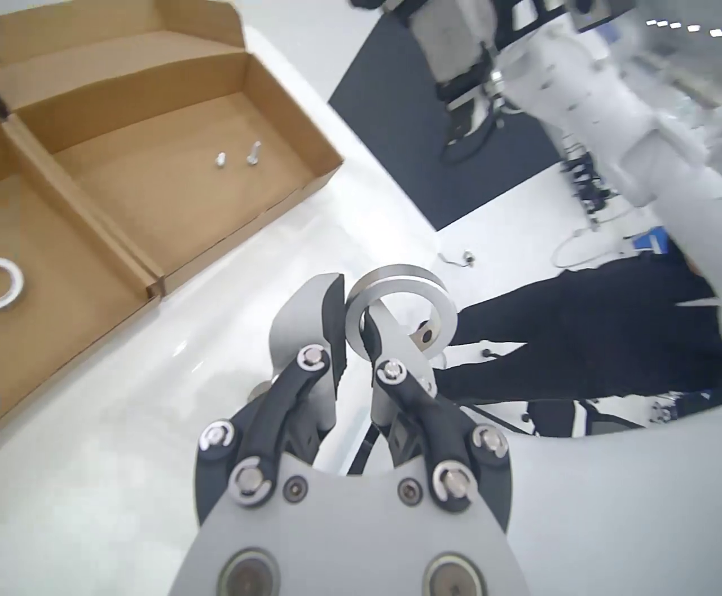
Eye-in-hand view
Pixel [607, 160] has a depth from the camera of 36 cm.
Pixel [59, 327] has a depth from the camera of 24 cm.
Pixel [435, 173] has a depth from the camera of 112 cm.
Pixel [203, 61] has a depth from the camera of 34 cm.
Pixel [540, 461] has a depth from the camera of 30 cm.
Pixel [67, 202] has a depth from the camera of 22 cm.
